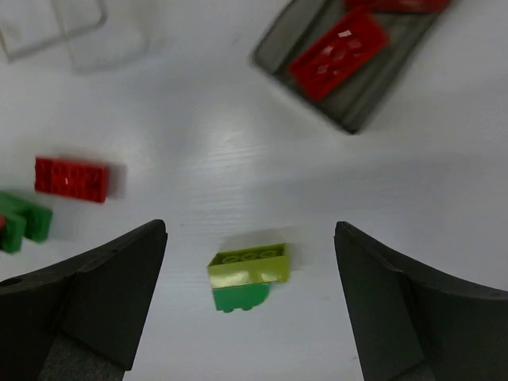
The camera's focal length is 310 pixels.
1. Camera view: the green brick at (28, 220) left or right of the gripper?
left
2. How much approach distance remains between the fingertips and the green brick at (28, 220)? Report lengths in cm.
7
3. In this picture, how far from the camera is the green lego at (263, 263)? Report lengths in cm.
23
